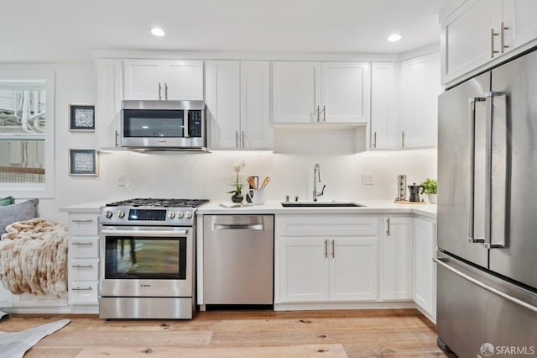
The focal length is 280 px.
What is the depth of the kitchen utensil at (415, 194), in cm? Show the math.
Endpoints: (414, 183), (414, 202)
Physical size: about 19.3 cm
Size in pixels = 202 - 183 = 19 px
Distance from the camera = focal length * physical size / size in pixels = 280 * 19.3 / 19 = 284.4 cm
